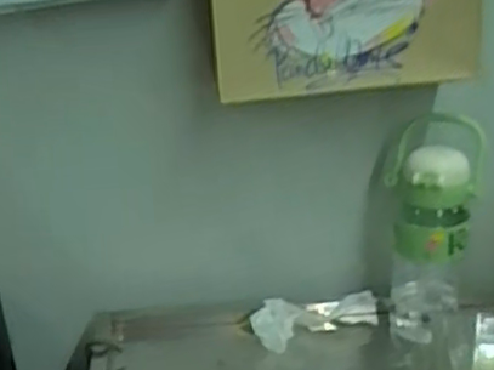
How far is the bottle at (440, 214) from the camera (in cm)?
87.0
